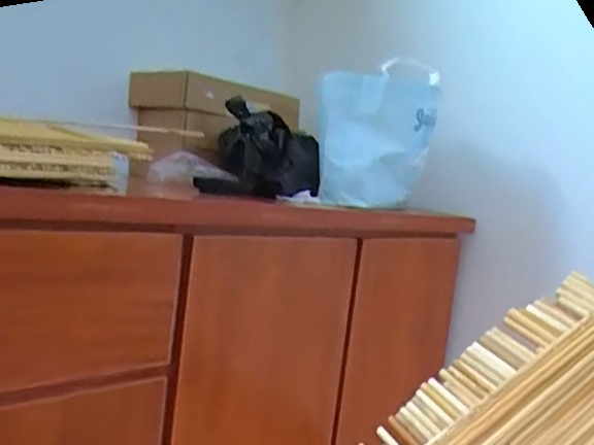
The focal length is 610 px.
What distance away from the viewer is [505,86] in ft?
4.964

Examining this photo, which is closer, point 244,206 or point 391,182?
point 244,206

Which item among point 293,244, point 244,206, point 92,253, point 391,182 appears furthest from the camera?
point 391,182

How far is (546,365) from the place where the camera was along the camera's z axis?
1.425 ft

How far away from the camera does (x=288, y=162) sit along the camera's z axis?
1.241 metres

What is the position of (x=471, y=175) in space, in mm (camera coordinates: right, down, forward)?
(459, -123, 1593)

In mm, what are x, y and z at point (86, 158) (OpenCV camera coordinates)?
(-250, -77, 720)

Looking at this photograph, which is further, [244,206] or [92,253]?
[244,206]

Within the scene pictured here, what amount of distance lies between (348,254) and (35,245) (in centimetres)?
59.0

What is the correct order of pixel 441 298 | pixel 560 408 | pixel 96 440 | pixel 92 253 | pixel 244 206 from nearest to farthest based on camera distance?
pixel 560 408, pixel 92 253, pixel 96 440, pixel 244 206, pixel 441 298

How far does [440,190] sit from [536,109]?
1.033 ft

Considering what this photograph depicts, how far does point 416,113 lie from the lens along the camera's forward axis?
4.191 ft

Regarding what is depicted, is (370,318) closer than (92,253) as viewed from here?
No

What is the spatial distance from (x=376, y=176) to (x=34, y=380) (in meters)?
0.773

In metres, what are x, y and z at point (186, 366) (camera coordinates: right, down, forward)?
(-0.167, 0.216, 0.912)

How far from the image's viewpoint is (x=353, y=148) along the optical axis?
1.289m

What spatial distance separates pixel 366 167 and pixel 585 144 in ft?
2.352

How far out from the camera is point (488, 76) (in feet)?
4.857

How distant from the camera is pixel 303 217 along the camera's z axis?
1040 millimetres

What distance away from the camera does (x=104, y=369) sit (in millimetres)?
803

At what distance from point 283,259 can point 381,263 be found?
12.06 inches

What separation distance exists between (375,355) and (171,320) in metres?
0.728

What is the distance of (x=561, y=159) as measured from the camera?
1608 mm
